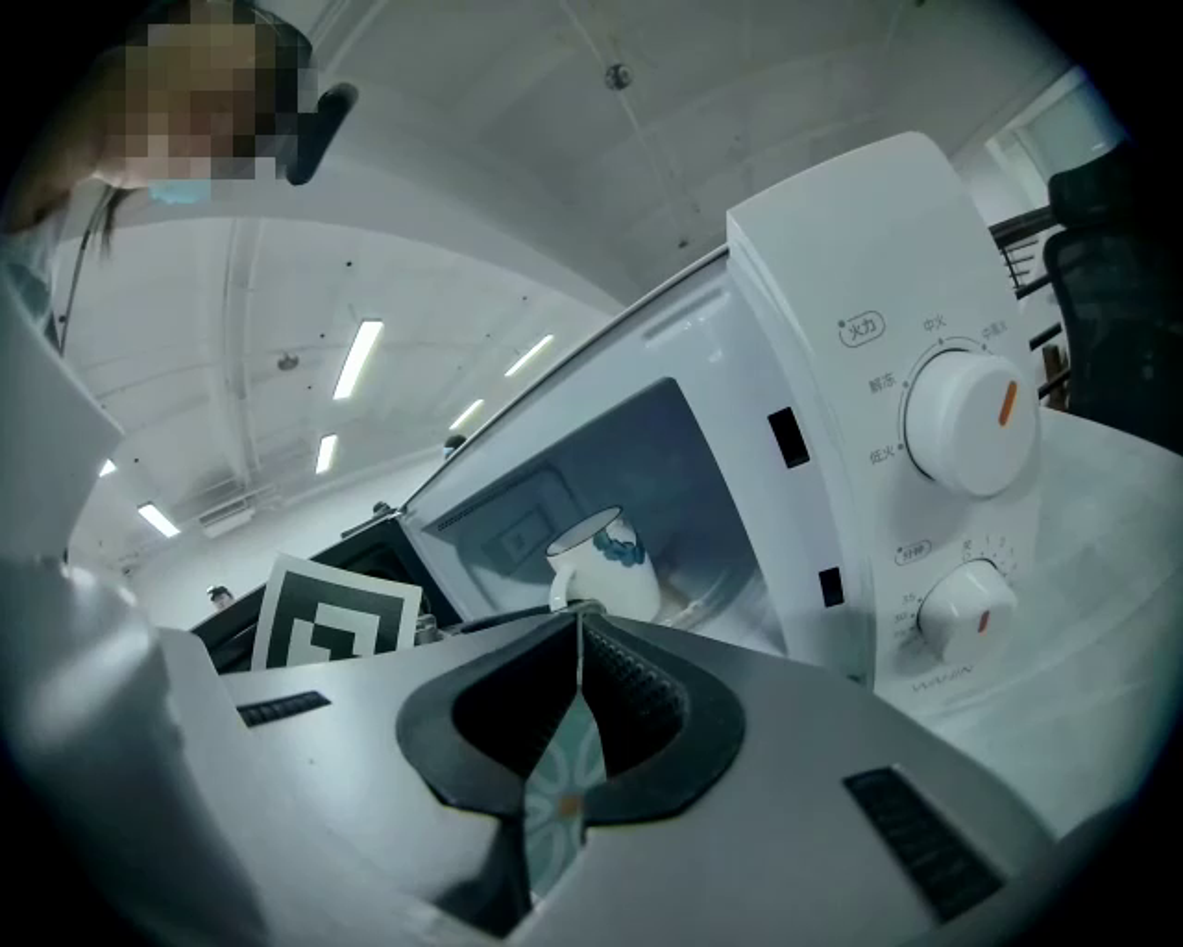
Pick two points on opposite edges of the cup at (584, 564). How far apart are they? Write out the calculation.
Actual span ≈ 7.9 cm
Edge pixels: (549, 564), (651, 564)
Span in pixels = 651 − 549 = 102 px
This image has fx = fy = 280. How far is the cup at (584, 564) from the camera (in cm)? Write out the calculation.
Depth = focal length × actual span ÷ span in pixels = 280 × 7.9 ÷ 102 = 21.7 cm
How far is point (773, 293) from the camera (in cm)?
6.4
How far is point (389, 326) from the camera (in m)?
2.665
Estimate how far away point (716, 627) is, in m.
0.185
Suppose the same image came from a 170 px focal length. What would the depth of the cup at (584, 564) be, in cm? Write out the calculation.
Depth = focal length × actual span ÷ span in pixels = 170 × 7.9 ÷ 102 = 13.2 cm
